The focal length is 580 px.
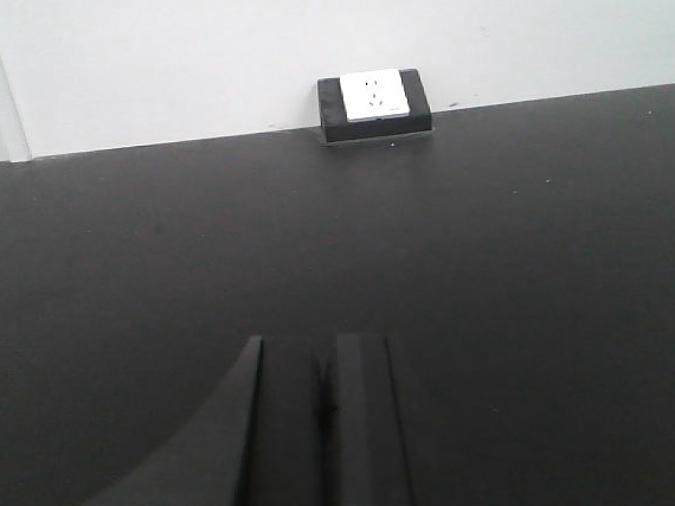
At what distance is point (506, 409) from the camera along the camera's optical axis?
0.335 m

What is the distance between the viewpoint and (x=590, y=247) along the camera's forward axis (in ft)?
1.602

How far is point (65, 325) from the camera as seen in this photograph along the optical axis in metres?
0.446

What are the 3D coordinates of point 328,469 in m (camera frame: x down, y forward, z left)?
(0.031, 0.085, 0.001)

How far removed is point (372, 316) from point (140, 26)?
568 mm

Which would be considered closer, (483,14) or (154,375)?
(154,375)

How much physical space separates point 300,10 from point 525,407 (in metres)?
0.632

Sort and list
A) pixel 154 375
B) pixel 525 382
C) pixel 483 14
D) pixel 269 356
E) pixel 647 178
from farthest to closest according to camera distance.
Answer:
pixel 483 14
pixel 647 178
pixel 154 375
pixel 525 382
pixel 269 356

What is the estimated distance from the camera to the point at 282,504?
7.9 centimetres

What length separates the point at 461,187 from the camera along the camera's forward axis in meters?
0.619

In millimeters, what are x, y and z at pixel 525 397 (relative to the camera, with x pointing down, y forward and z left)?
(83, 343, -107)

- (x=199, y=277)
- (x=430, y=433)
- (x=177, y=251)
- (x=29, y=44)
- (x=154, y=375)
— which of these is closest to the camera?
(x=430, y=433)

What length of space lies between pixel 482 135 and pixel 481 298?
15.11 inches

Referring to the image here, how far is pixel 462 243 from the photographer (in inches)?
20.07

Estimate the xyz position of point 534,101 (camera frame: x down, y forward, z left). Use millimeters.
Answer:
(-229, 881, -297)

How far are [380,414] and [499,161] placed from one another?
623 mm

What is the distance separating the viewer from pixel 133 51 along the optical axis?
30.72 inches

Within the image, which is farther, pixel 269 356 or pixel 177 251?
pixel 177 251

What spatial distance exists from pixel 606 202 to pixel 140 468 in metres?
0.561

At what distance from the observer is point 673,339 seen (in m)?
0.379

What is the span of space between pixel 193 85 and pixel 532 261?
55.0 cm

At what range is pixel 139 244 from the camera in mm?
560

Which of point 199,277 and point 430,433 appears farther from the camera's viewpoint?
point 199,277
